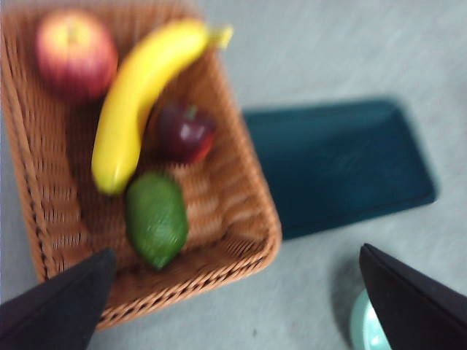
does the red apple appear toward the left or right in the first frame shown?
left
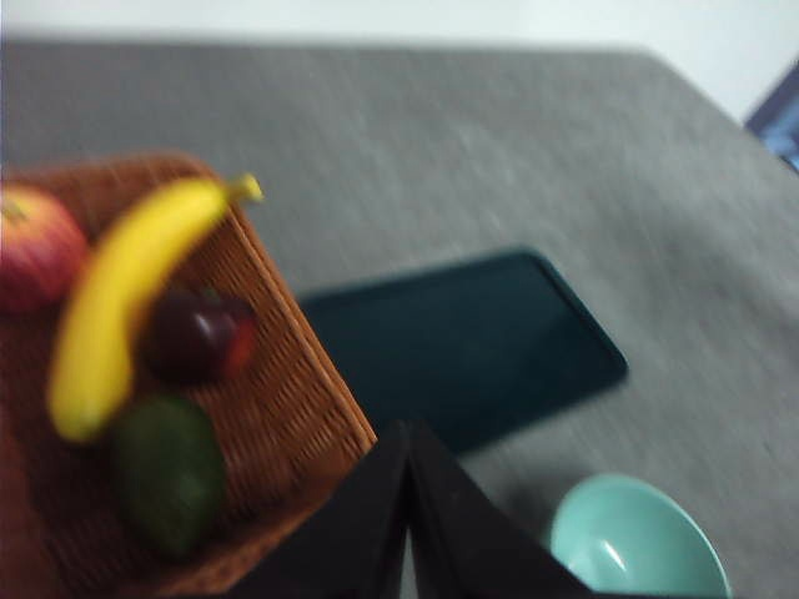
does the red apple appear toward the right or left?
left
